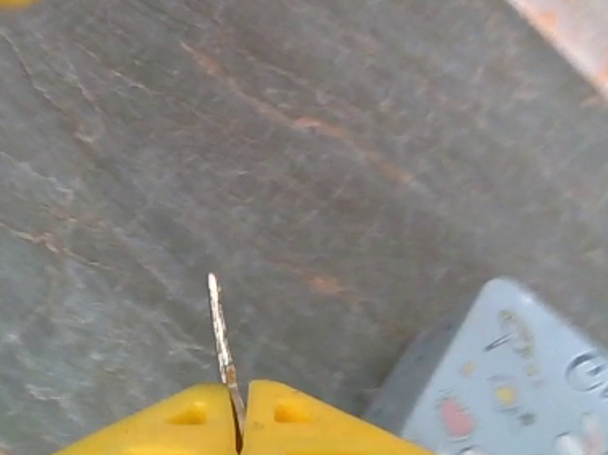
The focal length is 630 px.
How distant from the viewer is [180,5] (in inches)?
16.56

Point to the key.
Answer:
[220,337]

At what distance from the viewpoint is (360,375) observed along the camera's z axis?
0.341 m

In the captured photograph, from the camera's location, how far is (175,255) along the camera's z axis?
1.095ft

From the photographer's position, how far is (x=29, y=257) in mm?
304

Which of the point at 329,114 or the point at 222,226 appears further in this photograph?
the point at 329,114

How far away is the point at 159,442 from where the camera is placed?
7.4 cm

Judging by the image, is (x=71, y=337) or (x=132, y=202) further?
(x=132, y=202)

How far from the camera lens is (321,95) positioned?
0.428 metres

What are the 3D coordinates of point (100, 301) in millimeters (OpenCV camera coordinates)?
(-102, 37, 307)

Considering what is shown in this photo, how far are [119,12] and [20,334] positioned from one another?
225 mm

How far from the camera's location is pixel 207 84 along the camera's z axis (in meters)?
0.397

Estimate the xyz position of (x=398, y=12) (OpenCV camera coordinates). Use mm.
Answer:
(76, -175, 503)

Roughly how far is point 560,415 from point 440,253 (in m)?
0.135

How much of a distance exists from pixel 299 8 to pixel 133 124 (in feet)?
0.573

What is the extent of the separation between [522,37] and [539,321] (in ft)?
1.079

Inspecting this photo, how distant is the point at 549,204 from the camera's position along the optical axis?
1.500 ft

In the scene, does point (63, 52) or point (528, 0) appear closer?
point (63, 52)
